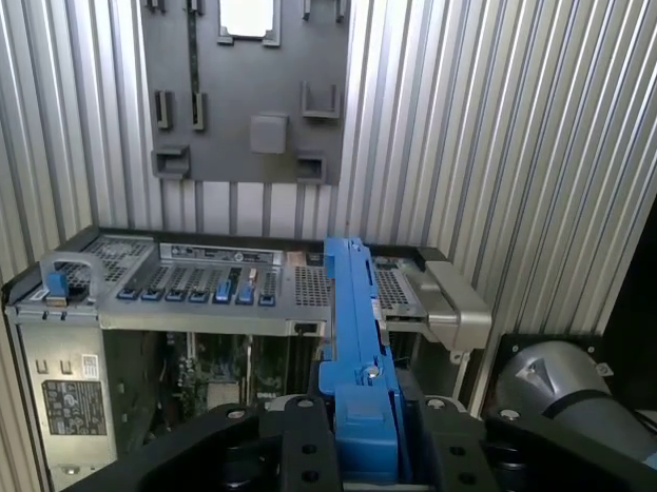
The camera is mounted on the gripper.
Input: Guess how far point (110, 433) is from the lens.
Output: Approximately 0.393 m.
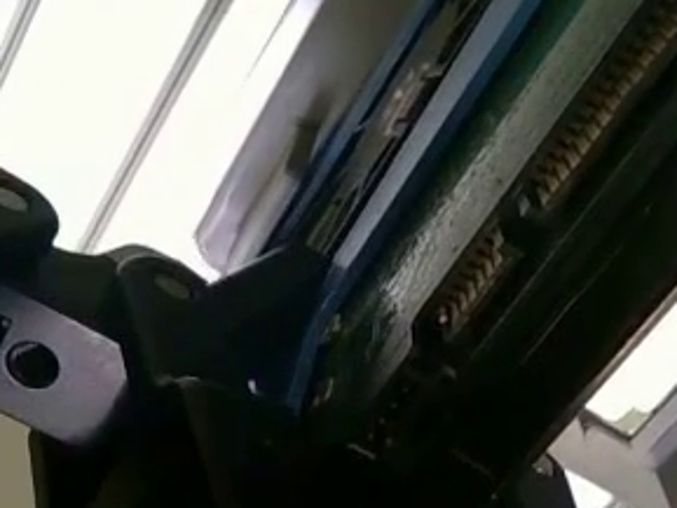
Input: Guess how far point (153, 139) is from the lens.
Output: Approximately 0.243 m.
